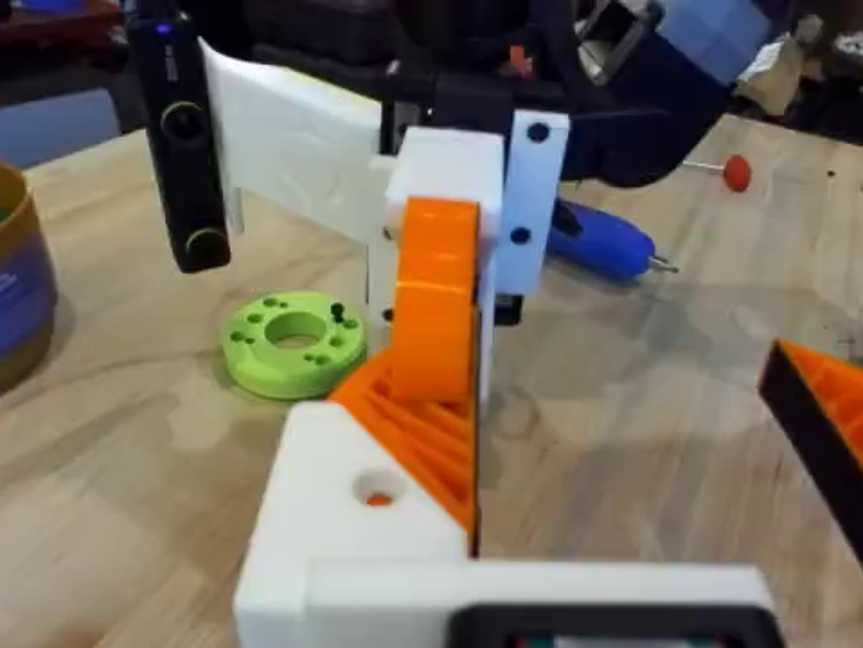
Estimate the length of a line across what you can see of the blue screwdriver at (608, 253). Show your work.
Real size ≈ 4.6 cm
Edges: (600, 274), (624, 219)
Size in pixels = sqrt((624 - 600)^2 + (274 - 219)^2) = 60 px
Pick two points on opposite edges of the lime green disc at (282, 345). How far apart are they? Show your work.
Real size ≈ 8.6 cm
Edges: (222, 345), (365, 345)
Size in pixels = 365 - 222 = 143 px
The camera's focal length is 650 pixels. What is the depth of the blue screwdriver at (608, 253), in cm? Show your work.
Depth = focal length * real size / size in pixels = 650 * 4.6 / 60 = 49.8 cm
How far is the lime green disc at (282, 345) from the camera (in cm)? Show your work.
Depth = focal length * real size / size in pixels = 650 * 8.6 / 143 = 39.1 cm
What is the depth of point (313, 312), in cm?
42.8
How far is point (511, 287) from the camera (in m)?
0.251
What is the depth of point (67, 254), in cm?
48.9
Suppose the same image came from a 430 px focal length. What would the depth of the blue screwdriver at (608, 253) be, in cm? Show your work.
Depth = focal length * real size / size in pixels = 430 * 4.6 / 60 = 33.0 cm
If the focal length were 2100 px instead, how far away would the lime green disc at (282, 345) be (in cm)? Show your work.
Depth = focal length * real size / size in pixels = 2100 * 8.6 / 143 = 126.3 cm
